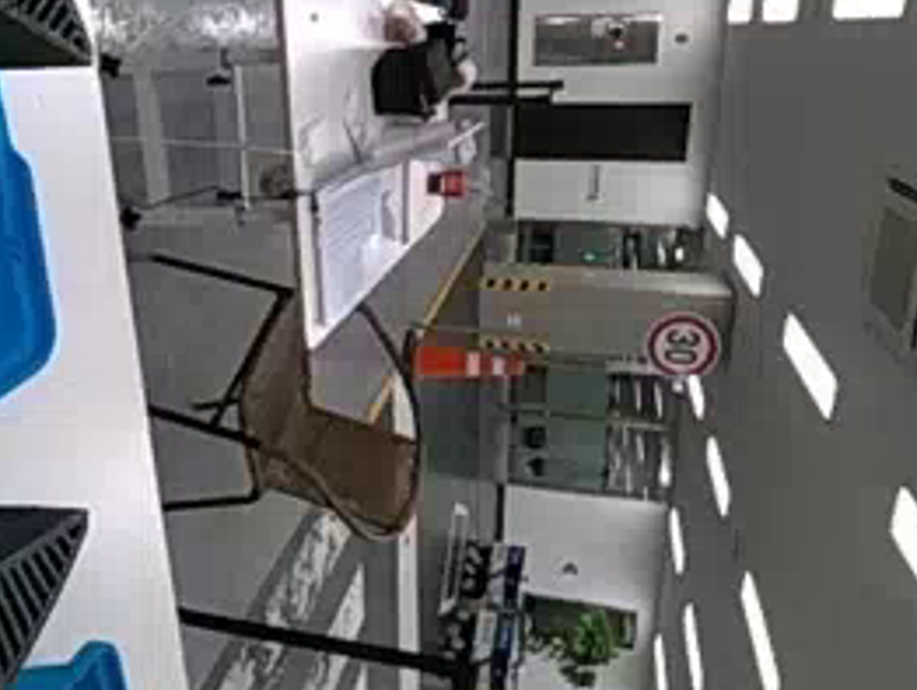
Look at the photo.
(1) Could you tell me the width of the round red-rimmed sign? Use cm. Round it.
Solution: 43 centimeters
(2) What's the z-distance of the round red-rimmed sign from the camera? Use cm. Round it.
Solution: 482 centimeters, roughly.
